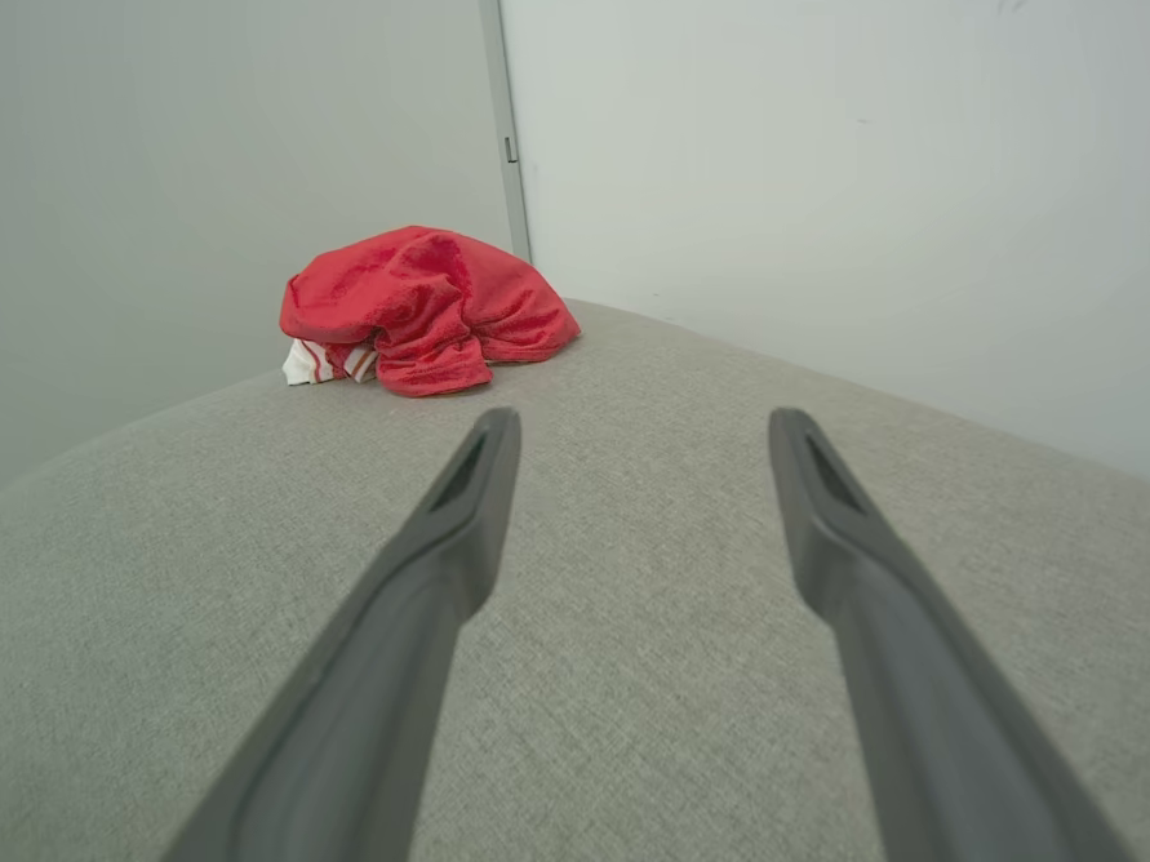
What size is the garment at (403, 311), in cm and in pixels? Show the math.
True size ≈ 20.2 cm
Edges: (280, 322), (560, 298)
Size in the image = √((560 - 280)² + (322 - 298)²) = 281 px
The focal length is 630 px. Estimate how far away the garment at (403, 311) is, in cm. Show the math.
Depth = focal length × true size / size in the image = 630 × 20.2 / 281 = 45.3 cm
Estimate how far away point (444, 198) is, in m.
0.878
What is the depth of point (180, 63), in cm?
63.8
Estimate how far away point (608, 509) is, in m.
0.311
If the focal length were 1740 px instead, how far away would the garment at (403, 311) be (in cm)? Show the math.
Depth = focal length × true size / size in the image = 1740 × 20.2 / 281 = 125.1 cm
